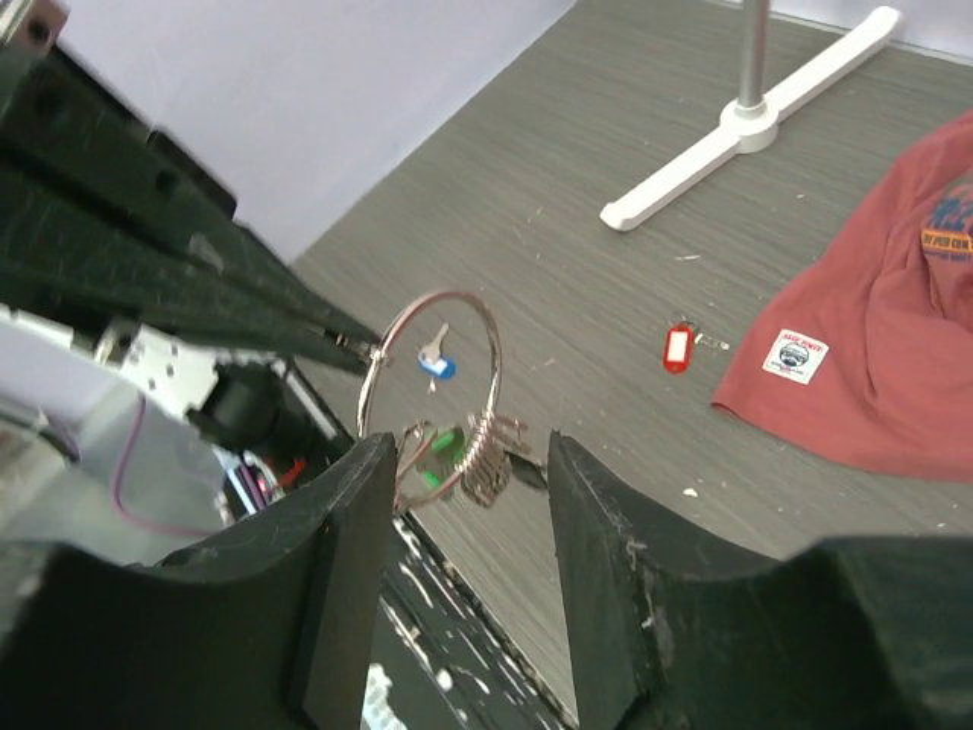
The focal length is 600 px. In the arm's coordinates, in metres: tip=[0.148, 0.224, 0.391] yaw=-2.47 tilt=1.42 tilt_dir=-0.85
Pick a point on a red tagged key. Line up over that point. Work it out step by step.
Red tagged key: pixel (677, 353)
Going straight down, the gripper lands at: (640, 635)
Error right in the picture: about 0.066 m
Error up in the picture: about 0.235 m
Picture right, in the arm's axes = (cos(yaw), sin(yaw)) = (cos(-2.47), sin(-2.47)) = (-0.783, -0.622)
Picture up, in the arm's axes = (-sin(yaw), cos(yaw)) = (0.622, -0.783)
Move = error right * picture right + error up * picture up = 0.066 * (-0.783, -0.622) + 0.235 * (0.622, -0.783) = (0.094, -0.225) m
Goal = tip + move = (0.148, 0.224) + (0.094, -0.225) = (0.242, -0.001) m
Length of the move = sqrt(0.094^2 + (-0.225)^2) = 0.244 m
Lined up before the move (within 0.02 m)? 0.244 >= 0.02, so no
